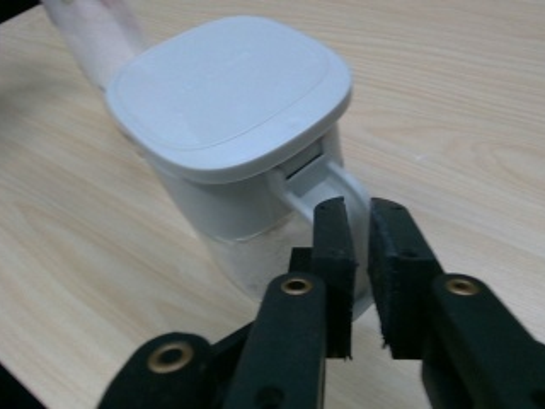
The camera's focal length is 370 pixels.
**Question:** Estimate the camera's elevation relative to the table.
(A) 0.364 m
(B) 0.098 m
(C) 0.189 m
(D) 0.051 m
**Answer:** C

